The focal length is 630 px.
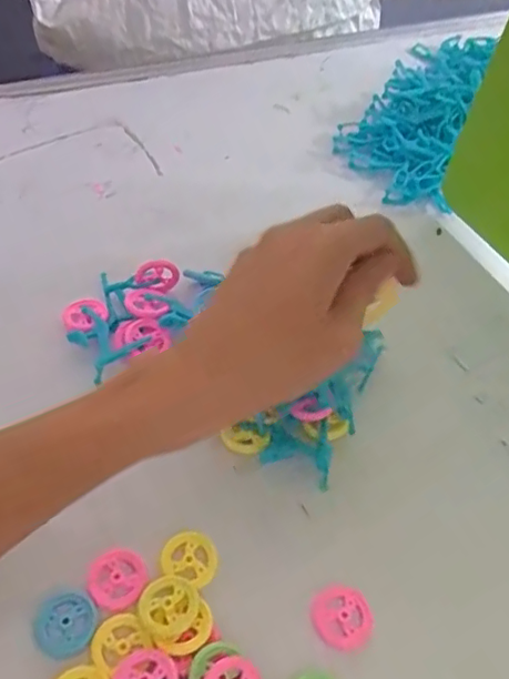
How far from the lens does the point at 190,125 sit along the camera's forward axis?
0.55 m

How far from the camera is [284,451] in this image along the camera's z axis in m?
0.37

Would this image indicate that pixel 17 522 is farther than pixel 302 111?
No

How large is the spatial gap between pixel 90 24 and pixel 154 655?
0.56 metres

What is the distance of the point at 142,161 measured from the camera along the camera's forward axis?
0.53 metres

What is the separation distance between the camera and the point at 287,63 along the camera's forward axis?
2.122ft

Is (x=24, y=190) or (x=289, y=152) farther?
(x=289, y=152)

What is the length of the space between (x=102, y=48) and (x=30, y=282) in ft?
0.93

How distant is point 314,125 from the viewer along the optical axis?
577 mm

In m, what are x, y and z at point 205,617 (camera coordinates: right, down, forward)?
(-0.024, 0.135, 0.309)

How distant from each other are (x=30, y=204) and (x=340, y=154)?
266 millimetres

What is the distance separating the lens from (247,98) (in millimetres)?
586

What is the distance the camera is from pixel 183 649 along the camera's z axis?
301 millimetres

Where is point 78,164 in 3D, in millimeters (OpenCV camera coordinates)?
(-144, -143, 509)

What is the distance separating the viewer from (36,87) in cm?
57.9

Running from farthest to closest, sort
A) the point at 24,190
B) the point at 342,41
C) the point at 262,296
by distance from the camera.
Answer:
the point at 342,41, the point at 24,190, the point at 262,296

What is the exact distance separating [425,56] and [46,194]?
0.43m

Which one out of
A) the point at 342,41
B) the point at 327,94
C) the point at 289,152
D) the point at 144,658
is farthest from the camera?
the point at 342,41

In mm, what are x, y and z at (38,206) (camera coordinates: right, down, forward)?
(-169, -104, 486)

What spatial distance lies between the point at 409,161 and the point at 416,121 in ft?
0.14

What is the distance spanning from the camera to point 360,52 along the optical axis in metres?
0.67

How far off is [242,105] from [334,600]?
43.3cm

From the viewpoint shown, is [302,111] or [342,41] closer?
[302,111]
